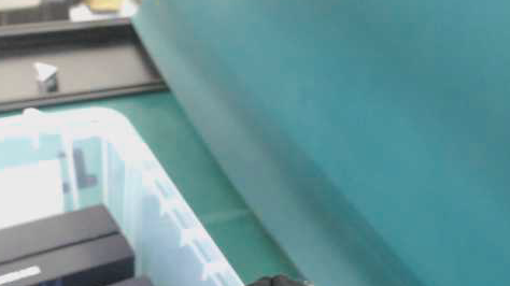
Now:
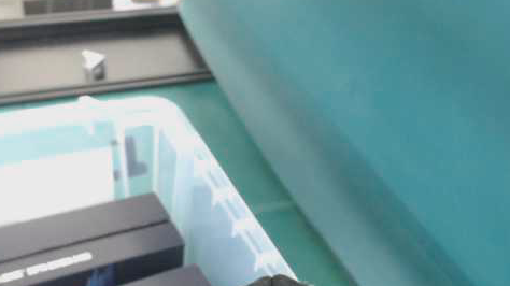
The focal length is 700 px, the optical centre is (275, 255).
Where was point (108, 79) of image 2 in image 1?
[61, 91]
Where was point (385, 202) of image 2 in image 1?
[339, 208]
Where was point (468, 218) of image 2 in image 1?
[418, 222]
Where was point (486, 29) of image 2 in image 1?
[429, 35]
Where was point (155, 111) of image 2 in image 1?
[103, 122]
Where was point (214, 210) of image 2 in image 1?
[163, 220]
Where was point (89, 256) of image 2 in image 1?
[37, 270]
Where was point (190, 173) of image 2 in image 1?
[139, 184]
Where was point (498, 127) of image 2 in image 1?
[443, 131]
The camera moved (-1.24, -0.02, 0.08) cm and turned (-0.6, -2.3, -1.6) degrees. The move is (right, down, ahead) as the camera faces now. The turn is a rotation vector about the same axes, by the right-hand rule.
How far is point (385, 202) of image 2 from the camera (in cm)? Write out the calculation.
Same point in image 1: (339, 208)
Lens distortion: small
With the camera's turn undone = (339, 208) rotated by (0.6, 2.3, 1.6) degrees = (369, 203)
Disparity in x = 369 - 385 = -16 px
Pixels from centre = 369 - 275 = 94 px
Depth = (focal length × move right - pixels from centre × move ahead) / disparity = (700 × (-1.24) - 94 × 0.08) / (-16) = (-868 - 7.52) / (-16) = -875.52 / (-16) = 54.7 cm
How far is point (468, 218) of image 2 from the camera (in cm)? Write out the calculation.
Same point in image 1: (418, 222)
Lens distortion: small
With the camera's turn undone = (418, 222) rotated by (0.6, 2.3, 1.6) degrees = (449, 219)
Disparity in x = 449 - 468 = -19 px
Pixels from centre = 449 - 275 = 174 px
Depth = (focal length × move right - pixels from centre × move ahead) / disparity = (700 × (-1.24) - 174 × 0.08) / (-19) = (-868 - 13.92) / (-19) = -881.92 / (-19) = 46.4 cm
